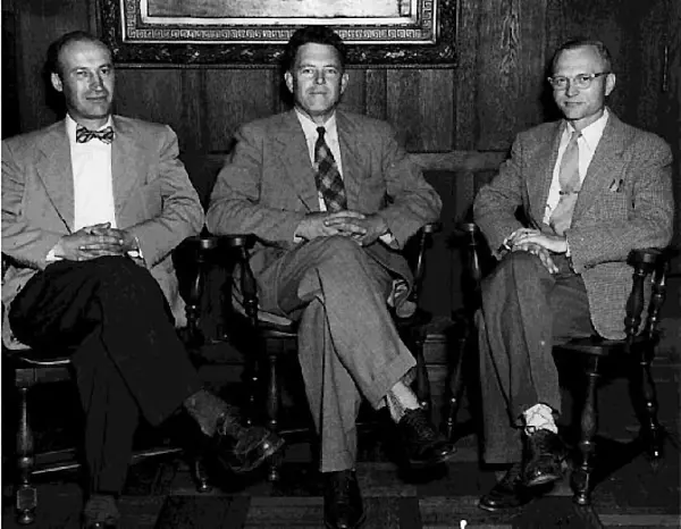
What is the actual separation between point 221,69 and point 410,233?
1.36 metres

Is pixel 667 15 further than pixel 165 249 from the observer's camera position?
Yes

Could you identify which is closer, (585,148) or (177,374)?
(177,374)

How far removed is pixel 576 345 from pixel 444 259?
1493 mm

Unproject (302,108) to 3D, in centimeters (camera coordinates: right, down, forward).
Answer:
(-15, -61, 426)

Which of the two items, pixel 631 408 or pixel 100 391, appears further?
pixel 631 408

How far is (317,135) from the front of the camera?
4.29 metres

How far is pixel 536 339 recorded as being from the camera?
361 centimetres

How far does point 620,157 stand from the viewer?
3.96m

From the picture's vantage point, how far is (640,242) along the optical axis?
12.5 ft

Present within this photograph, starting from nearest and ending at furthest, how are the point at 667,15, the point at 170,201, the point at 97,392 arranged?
the point at 97,392 < the point at 170,201 < the point at 667,15

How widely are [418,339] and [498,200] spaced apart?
26.0 inches

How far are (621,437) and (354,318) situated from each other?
56.0 inches

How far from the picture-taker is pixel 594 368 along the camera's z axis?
3.66m

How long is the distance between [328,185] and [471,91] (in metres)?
1.05

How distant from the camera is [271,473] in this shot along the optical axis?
12.8 ft

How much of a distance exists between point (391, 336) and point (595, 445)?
880mm

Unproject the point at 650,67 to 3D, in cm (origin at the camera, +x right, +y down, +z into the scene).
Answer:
(139, -88, 486)

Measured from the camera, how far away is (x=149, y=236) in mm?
3842

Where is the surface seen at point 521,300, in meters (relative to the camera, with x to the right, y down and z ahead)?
(0.60, 0.12, 3.63)

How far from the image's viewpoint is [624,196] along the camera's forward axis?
3947 millimetres

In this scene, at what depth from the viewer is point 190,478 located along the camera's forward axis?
3.94 meters

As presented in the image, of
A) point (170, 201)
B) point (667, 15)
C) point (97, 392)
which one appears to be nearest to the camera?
point (97, 392)
